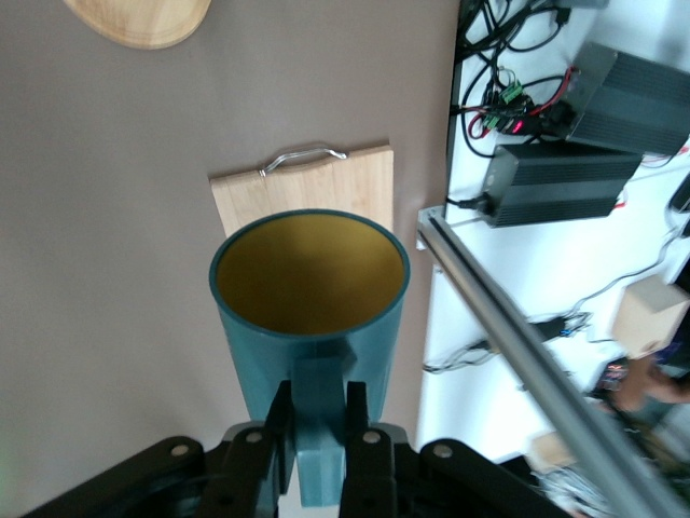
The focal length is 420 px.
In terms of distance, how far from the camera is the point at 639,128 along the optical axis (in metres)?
0.611

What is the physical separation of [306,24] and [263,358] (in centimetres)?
40.7

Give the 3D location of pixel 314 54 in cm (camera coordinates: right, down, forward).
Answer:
(-3.8, -23.2, 46.1)

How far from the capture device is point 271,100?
47.9 cm

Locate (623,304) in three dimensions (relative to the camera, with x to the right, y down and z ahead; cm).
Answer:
(69.8, 10.4, 105.1)

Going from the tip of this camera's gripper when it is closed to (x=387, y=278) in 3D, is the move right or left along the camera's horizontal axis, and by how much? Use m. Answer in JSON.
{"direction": "right", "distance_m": 0.028}

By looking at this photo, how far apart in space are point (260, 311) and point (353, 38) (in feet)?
1.231

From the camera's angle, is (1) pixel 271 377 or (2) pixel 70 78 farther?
(2) pixel 70 78

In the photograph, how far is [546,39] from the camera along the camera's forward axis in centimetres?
53.5

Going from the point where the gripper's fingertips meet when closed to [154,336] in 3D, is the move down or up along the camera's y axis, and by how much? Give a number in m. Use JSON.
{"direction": "down", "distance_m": 0.051}

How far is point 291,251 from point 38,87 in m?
0.377

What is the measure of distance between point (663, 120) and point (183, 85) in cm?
66.5

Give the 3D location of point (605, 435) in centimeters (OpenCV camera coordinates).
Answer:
(21.5, 14.3, 34.6)

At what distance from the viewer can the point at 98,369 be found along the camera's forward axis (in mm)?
665

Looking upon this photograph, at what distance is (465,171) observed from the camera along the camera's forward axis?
0.635 m

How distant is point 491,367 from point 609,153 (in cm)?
60.9

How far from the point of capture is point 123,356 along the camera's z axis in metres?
0.662

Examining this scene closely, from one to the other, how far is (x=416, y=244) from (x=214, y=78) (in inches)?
15.44

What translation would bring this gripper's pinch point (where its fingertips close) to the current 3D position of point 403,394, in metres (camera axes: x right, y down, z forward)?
(0.144, 0.252, 0.841)

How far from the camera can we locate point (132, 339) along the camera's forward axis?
0.645 metres

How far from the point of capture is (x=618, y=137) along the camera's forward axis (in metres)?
0.610

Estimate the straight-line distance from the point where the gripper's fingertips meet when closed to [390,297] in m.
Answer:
0.061

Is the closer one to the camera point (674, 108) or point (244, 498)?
point (244, 498)

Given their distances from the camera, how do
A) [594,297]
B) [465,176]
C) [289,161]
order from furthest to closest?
[594,297]
[465,176]
[289,161]

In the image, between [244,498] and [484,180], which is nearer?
[244,498]

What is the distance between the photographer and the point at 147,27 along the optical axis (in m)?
0.392

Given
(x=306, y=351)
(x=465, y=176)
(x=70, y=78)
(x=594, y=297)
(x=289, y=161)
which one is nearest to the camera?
(x=306, y=351)
